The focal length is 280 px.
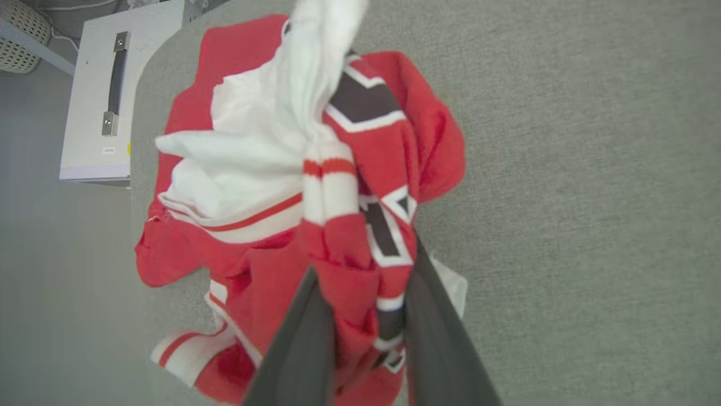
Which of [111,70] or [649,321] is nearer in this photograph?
[649,321]

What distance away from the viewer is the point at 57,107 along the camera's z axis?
77.0 cm

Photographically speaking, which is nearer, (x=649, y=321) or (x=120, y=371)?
(x=649, y=321)

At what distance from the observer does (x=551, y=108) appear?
0.151 metres

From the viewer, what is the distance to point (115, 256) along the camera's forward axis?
0.680 meters

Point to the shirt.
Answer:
(253, 169)

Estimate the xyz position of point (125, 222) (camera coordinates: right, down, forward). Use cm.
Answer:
(-60.3, 7.3, 68.4)

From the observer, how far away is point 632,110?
142 mm

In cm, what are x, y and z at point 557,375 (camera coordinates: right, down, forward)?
(10.4, 9.6, 13.9)

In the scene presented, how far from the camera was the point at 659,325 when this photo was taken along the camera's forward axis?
0.430 feet

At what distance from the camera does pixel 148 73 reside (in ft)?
0.824

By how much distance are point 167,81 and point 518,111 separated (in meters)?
0.274

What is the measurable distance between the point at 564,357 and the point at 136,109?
372 mm

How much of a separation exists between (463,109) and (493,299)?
10.9cm

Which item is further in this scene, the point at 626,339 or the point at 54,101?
the point at 54,101

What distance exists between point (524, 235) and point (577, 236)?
0.026 metres

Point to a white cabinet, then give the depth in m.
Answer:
(93,113), 0.484 m

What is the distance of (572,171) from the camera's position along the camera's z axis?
146mm

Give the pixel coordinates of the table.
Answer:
(564,169)

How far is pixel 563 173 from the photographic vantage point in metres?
0.146
